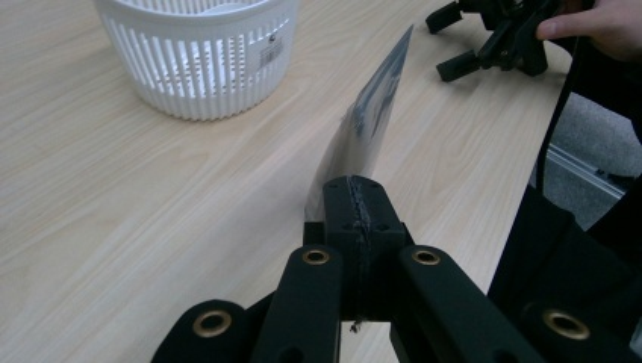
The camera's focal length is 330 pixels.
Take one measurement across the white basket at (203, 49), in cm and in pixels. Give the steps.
Actual size ~ 13.0 cm
Opposite edges: (121, 59), (288, 59)
Apparent size = 288 - 121 = 167 px
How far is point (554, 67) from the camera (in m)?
0.429
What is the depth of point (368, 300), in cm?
8.2
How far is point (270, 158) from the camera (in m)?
0.274
